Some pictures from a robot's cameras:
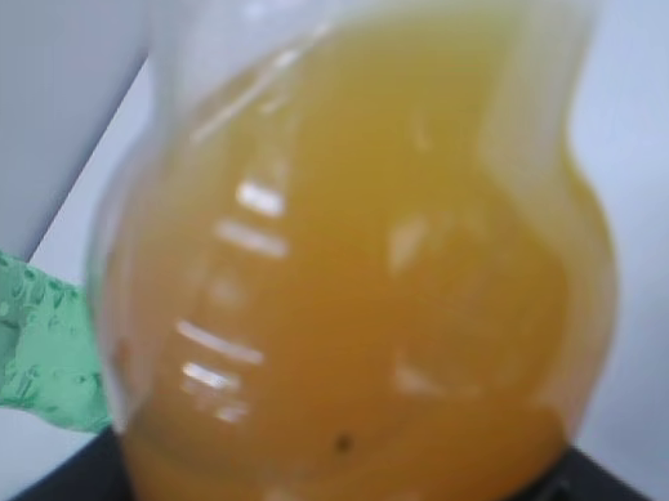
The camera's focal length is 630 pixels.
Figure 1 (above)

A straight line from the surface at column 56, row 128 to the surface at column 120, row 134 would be 3.5 cm long.
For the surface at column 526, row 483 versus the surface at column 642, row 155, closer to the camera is the surface at column 526, row 483.
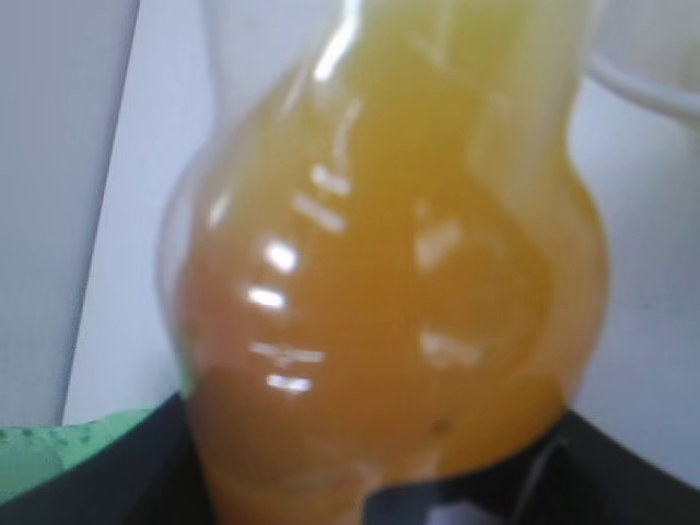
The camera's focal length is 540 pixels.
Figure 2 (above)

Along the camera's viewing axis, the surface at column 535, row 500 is 7.7 cm out.
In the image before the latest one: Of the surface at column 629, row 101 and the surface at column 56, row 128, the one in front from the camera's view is the surface at column 629, row 101.
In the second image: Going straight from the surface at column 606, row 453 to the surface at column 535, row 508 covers 1.3 cm.
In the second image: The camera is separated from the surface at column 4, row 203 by 31.5 cm.
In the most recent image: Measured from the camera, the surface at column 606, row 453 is 7.8 cm away.
